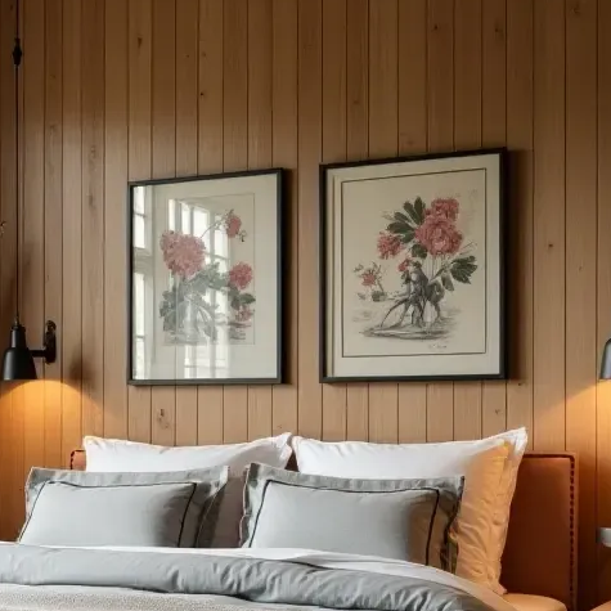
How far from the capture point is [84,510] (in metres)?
4.09

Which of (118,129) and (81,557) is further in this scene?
(118,129)

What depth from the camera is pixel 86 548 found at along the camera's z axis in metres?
3.68

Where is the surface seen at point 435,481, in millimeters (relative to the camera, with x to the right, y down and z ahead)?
(367, 499, 3908)

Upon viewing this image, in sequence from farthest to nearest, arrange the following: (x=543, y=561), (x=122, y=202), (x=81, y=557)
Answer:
1. (x=122, y=202)
2. (x=543, y=561)
3. (x=81, y=557)

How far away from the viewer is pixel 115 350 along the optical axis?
4.90m

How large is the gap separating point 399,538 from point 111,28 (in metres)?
2.29

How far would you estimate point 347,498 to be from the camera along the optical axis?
3831 mm

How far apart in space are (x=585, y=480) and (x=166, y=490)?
127 cm

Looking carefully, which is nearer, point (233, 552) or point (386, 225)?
point (233, 552)

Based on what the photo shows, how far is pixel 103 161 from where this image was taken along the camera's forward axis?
4.98m

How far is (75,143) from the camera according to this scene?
5037mm

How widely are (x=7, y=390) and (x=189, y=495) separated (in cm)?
127

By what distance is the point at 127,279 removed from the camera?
4.89 meters

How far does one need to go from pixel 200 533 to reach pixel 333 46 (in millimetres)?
1691

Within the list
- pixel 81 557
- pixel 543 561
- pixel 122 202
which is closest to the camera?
pixel 81 557

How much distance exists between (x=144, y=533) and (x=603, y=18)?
207cm

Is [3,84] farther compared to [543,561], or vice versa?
[3,84]

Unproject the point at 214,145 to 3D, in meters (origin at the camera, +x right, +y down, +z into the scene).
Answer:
(-0.32, -0.55, 4.81)

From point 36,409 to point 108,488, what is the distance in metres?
0.94

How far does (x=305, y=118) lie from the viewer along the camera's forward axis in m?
4.68

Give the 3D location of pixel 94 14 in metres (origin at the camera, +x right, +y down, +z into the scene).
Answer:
(-0.77, -1.05, 5.04)

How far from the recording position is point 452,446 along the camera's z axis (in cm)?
414
